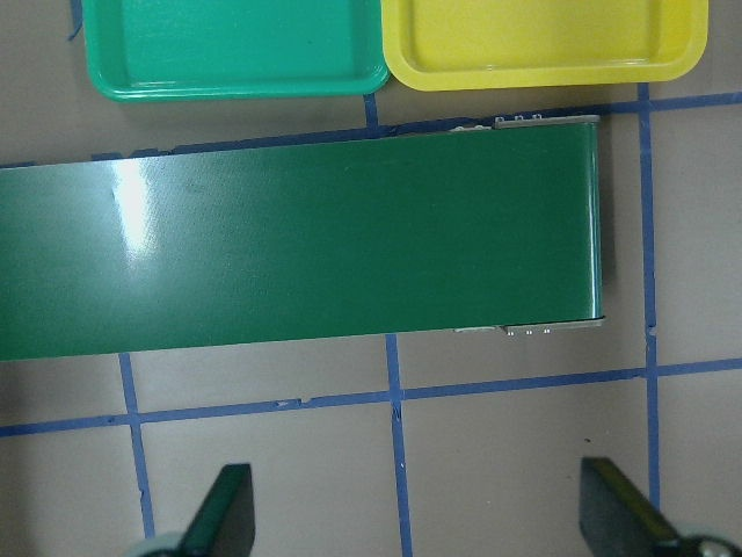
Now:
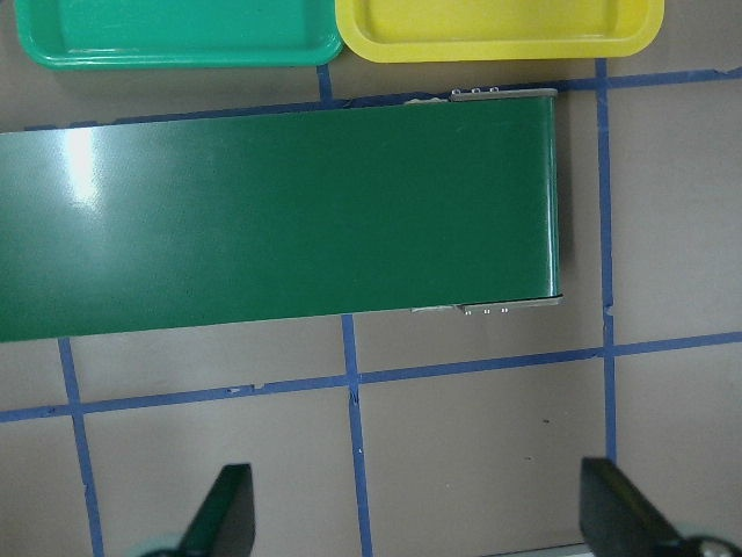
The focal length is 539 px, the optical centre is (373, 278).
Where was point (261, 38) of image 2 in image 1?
[311, 69]
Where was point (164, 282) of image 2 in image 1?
[220, 302]
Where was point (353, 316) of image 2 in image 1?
[396, 335]
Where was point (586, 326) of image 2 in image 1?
[628, 347]
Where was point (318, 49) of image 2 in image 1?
[365, 79]
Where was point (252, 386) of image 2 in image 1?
[298, 400]
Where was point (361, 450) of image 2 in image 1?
[403, 465]
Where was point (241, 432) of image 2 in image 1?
[288, 444]
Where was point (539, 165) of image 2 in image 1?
[582, 190]
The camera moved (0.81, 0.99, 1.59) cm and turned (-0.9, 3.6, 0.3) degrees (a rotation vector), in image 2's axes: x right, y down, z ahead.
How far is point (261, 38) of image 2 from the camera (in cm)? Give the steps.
Match in image 1: (311, 69)
Lens distortion: small
Corrected for the turn = (311, 69) rotated by (0.9, -3.6, -0.3) degrees = (275, 58)
Parallax in y = 58 - 38 = 20 px
Pixels from centre = 58 - 278 = -220 px
Depth = (focal length * move down - pixels from centre * move ahead) / parallax = (539 * 0.99 - (-220) * 1.59) / 20 = (533.61 - (-349.8)) / 20 = 883.41 / 20 = 44.2 cm
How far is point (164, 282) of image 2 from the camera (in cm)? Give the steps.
Match in image 1: (220, 302)
Lens distortion: small
Corrected for the turn = (220, 302) rotated by (0.9, -3.6, -0.3) degrees = (183, 295)
Parallax in x = 183 - 164 = 19 px
Pixels from centre = 183 - 373 = -190 px
Depth = (focal length * move right - pixels from centre * move ahead) / parallax = (539 * 0.81 - (-190) * 1.59) / 19 = (436.59 - (-302.1)) / 19 = 738.69 / 19 = 38.9 cm
